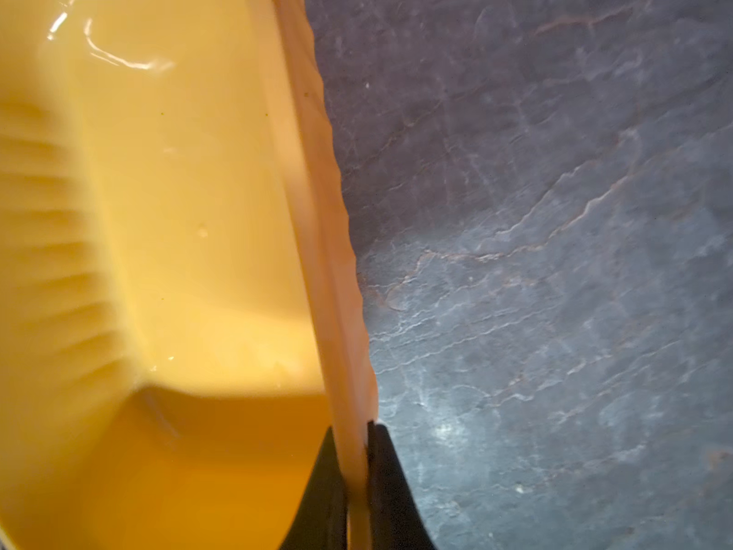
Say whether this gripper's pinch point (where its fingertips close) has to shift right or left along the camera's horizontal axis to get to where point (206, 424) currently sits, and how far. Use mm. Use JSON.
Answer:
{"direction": "left", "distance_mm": 81}

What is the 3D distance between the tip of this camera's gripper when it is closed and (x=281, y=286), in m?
0.081

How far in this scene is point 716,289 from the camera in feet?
0.656

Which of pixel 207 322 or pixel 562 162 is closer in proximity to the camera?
pixel 207 322

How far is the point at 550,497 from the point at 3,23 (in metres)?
0.371

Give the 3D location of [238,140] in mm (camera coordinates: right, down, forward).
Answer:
(-62, -60, 144)

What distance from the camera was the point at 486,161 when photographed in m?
0.180

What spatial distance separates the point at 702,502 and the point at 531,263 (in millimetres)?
189

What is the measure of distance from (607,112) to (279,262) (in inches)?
8.05

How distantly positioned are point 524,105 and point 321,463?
0.197 metres

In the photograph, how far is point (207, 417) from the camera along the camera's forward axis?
0.524 feet

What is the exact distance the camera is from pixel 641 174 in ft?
0.620

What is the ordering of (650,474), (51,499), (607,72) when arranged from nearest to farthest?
(51,499)
(607,72)
(650,474)

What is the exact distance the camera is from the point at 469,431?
19.3cm

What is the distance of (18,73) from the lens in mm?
131

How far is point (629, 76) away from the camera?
0.602ft

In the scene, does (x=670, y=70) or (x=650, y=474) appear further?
(x=650, y=474)

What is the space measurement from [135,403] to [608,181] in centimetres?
29.1

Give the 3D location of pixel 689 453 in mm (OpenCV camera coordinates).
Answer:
(206, 106, 208)

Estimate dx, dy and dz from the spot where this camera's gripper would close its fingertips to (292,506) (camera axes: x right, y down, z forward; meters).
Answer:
(-0.029, 0.044, 0.037)

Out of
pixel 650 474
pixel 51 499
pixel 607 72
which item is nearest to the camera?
pixel 51 499

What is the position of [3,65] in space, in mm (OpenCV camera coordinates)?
(-159, -85, 127)

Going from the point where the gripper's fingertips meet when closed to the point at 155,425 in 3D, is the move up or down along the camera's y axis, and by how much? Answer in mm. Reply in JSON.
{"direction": "down", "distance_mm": 25}

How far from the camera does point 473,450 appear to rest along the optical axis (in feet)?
0.637

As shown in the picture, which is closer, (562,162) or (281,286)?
(281,286)

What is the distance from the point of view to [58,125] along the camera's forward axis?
0.142 meters

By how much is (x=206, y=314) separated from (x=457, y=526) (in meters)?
0.193
